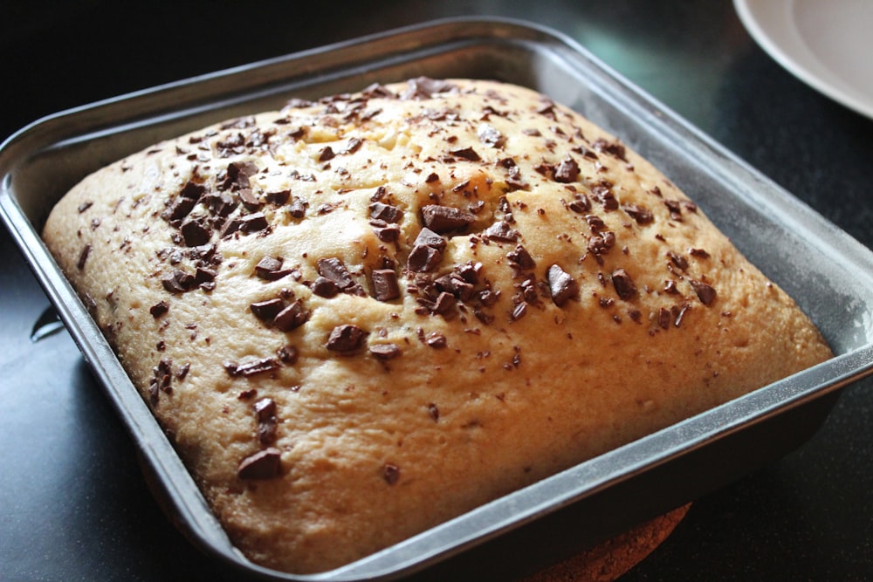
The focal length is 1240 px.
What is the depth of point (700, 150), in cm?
49.4
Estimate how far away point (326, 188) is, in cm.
43.4
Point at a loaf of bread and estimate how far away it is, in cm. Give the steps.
Pixel: (410, 304)
Edges: (86, 304), (795, 311)
Apparent size = sqrt((795 - 86)**2 + (311 - 304)**2) = 709 px
Real size ~ 23.5 cm
Depth = focal length * real size / apparent size = 1240 * 23.5 / 709 = 41.1 cm
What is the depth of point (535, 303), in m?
0.408
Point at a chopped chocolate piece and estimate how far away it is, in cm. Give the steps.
Pixel: (445, 218)
Edges: (422, 216), (474, 220)
Apparent size = sqrt((474 - 422)**2 + (220 - 216)**2) = 52 px
Real size ~ 1.8 cm
Depth = focal length * real size / apparent size = 1240 * 1.8 / 52 = 42.9 cm
